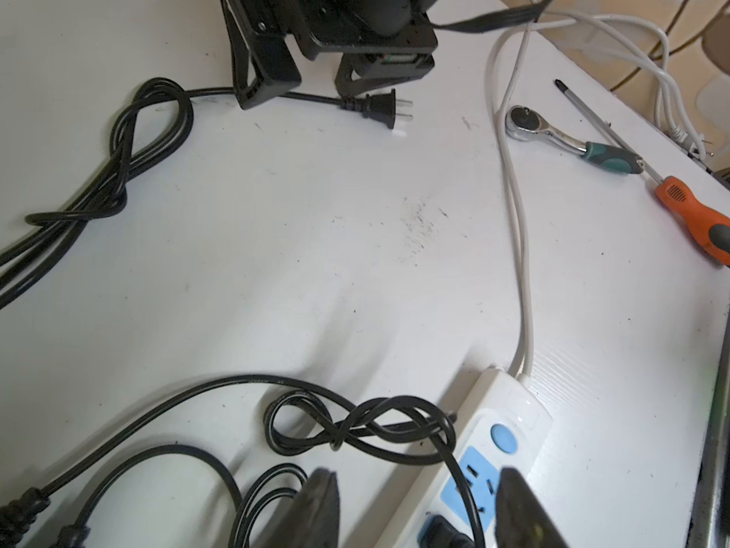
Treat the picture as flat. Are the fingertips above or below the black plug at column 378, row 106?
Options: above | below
below
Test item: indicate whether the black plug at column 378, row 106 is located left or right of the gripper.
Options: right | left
left
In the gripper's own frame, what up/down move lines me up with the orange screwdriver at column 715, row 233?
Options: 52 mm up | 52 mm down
52 mm down
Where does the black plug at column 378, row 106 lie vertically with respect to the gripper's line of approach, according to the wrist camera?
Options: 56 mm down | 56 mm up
56 mm up
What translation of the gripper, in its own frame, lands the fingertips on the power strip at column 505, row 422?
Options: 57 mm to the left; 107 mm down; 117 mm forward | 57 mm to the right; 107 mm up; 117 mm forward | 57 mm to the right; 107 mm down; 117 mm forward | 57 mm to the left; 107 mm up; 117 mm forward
57 mm to the right; 107 mm down; 117 mm forward
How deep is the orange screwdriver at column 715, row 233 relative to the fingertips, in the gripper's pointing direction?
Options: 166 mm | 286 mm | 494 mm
286 mm
